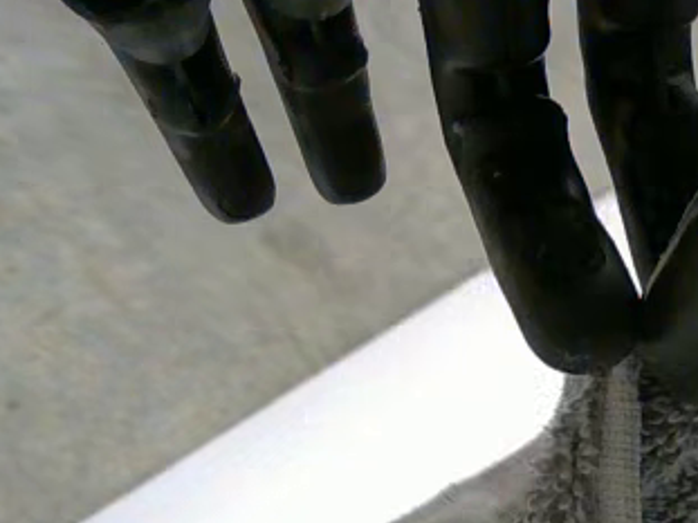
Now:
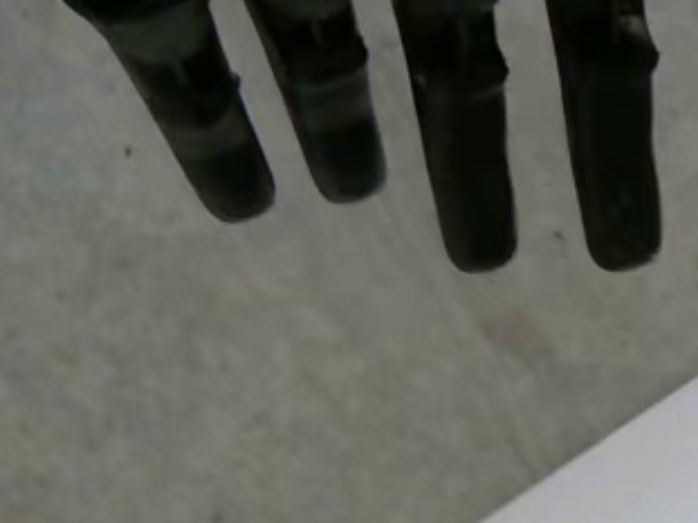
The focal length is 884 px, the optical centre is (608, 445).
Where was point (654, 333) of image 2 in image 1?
[425, 245]
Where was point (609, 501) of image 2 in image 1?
[368, 396]
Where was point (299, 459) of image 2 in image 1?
[90, 352]
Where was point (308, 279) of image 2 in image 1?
[92, 190]
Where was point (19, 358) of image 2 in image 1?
out of view
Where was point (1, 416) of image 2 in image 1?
out of view
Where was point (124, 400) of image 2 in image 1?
out of view
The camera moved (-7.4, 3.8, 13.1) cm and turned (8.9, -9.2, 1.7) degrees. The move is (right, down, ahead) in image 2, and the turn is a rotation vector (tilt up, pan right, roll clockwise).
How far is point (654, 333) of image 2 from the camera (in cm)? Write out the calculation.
Same point in image 1: (425, 245)
Lens distortion: small
Without the rotation = (425, 245) rotated by (-8.9, 9.2, -1.7) degrees = (569, 392)
Shift in x = 569 − 654 = -85 px
Pixels from centre = 569 − 608 = -39 px
Depth = (focal length × move right − pixels from centre × move ahead) / shift = (884 × (-7.4) − (-39) × 13.1) / (-85) = (-6541.6 − (-510.9)) / (-85) = -6030.7 / (-85) = 70.9 cm
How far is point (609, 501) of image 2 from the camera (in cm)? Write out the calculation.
Same point in image 1: (368, 396)
Lens distortion: small
Without the rotation = (368, 396) rotated by (-8.9, 9.2, -1.7) degrees = (516, 538)
Shift in x = 516 − 609 = -93 px
Pixels from centre = 516 − 608 = -92 px
Depth = (focal length × move right − pixels from centre × move ahead) / shift = (884 × (-7.4) − (-92) × 13.1) / (-93) = (-6541.6 − (-1205.2)) / (-93) = -5336.4 / (-93) = 57.4 cm
